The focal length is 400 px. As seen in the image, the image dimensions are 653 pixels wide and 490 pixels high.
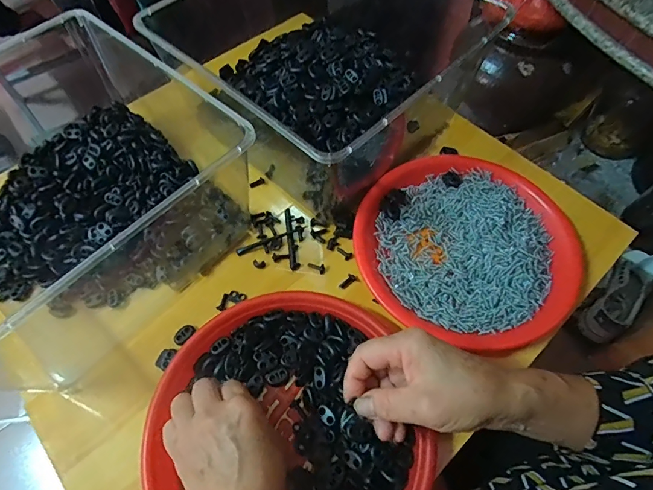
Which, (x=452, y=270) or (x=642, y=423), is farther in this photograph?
(x=452, y=270)

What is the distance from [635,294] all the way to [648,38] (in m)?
0.573

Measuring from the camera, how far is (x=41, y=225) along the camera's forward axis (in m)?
0.448

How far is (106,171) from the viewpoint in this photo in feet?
1.545

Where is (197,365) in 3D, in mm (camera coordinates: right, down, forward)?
(-122, 114, 375)

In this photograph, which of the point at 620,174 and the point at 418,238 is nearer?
the point at 418,238

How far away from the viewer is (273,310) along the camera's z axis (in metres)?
0.391

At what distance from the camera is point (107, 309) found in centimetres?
41.3

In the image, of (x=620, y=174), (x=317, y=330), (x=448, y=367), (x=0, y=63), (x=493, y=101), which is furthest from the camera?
(x=0, y=63)

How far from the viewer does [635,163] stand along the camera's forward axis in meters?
1.045

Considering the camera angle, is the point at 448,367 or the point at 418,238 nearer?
the point at 448,367

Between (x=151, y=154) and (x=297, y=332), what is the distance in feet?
0.926

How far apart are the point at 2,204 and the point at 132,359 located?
0.847 feet

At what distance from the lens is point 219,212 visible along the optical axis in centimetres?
45.1

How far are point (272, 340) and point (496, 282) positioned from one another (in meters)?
0.231

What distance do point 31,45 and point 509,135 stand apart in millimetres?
1524

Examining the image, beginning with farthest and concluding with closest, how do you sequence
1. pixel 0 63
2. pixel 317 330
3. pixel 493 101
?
pixel 0 63, pixel 493 101, pixel 317 330

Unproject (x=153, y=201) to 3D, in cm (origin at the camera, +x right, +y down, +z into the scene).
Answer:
(-19.7, -5.0, 45.5)

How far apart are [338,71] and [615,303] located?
0.789 metres

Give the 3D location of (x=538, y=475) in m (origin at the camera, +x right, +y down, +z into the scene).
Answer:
(0.188, 0.205, 0.354)

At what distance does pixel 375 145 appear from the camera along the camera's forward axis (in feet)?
1.566

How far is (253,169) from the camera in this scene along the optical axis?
49.1 cm

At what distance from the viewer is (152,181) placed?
46.6 centimetres
